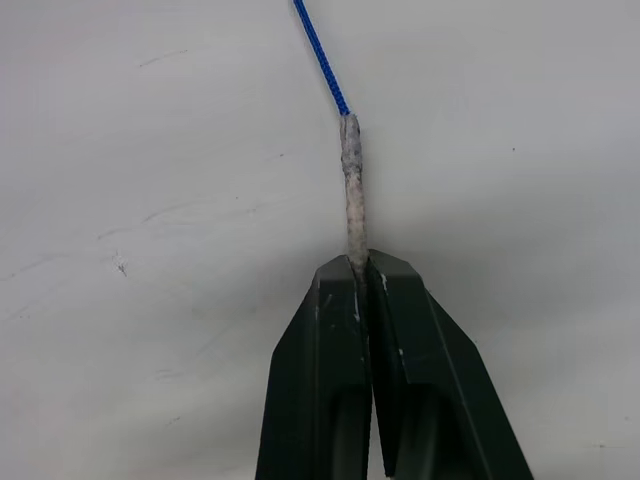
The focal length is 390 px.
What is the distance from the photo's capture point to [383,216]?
97 millimetres

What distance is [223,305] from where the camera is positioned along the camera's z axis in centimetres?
9.6

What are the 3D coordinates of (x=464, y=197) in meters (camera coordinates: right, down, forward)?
(0.037, -0.010, 0.100)

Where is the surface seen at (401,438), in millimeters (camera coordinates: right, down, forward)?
(14, 33, 64)

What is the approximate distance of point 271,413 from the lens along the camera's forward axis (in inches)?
2.31

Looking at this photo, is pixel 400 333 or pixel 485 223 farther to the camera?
pixel 485 223

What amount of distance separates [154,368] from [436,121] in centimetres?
9.4

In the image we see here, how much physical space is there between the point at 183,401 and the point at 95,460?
0.081 ft

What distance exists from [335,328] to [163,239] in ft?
0.177

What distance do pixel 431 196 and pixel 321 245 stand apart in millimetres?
31

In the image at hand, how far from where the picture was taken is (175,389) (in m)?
0.094

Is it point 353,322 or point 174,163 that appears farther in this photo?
point 174,163

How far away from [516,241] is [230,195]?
73 millimetres

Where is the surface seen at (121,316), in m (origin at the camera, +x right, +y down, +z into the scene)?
(-0.049, 0.019, 0.095)

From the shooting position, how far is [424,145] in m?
0.100

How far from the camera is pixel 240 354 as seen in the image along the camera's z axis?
0.095 metres

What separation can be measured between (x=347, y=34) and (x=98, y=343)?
0.100 metres

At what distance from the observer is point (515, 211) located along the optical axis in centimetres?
10.0

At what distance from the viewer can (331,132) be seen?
0.098m

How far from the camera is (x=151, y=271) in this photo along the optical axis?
0.096m

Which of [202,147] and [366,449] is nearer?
[366,449]
